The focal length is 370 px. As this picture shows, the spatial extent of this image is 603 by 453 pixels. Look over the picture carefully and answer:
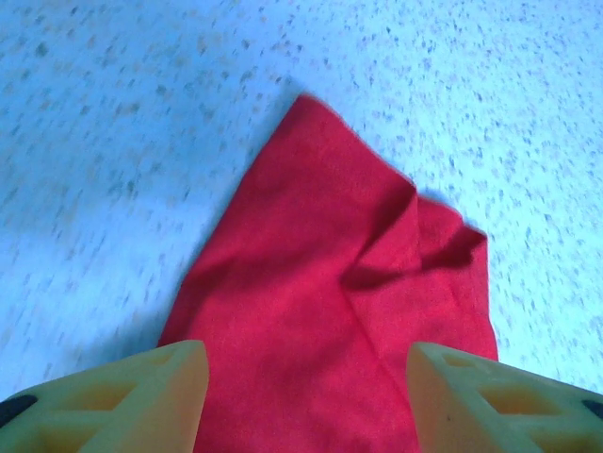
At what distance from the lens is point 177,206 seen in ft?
0.490

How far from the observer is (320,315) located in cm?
16.1

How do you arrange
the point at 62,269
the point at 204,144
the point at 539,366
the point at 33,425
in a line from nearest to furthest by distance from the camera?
the point at 33,425, the point at 62,269, the point at 204,144, the point at 539,366

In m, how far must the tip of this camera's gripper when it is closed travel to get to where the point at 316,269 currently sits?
0.070

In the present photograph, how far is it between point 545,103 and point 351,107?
0.438 feet

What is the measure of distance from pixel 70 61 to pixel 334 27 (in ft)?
0.391

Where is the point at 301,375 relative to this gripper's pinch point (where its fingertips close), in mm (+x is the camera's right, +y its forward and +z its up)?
(-1, 63, -29)

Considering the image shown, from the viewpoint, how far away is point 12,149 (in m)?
0.133

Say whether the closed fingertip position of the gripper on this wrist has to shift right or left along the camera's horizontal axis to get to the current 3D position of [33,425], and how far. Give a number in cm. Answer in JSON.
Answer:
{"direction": "left", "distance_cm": 4.4}

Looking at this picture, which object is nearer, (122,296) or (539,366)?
(122,296)

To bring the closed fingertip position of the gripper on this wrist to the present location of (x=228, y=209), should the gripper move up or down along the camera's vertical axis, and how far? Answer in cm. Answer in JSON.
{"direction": "up", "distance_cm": 4.1}

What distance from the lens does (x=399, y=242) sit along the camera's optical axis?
0.557ft

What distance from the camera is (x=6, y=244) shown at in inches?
5.09

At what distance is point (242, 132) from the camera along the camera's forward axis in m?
0.161

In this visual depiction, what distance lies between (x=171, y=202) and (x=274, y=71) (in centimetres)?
7.7

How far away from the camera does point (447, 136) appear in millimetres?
197

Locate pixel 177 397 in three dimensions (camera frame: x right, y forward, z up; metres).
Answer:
(-0.026, 0.075, -0.035)

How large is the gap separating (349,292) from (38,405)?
120 mm

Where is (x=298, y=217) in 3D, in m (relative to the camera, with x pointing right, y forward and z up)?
(-0.001, 0.162, 0.004)

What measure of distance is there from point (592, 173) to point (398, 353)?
178 mm

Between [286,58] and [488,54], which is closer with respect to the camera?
[286,58]

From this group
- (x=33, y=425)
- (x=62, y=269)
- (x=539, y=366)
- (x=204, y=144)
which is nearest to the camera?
(x=33, y=425)

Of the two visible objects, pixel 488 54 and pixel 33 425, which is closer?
pixel 33 425

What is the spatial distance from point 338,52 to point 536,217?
146 mm

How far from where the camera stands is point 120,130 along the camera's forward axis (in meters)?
0.145

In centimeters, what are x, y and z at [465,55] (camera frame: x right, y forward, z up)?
(9.4, 20.7, 9.7)

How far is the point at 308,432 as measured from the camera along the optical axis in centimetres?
15.5
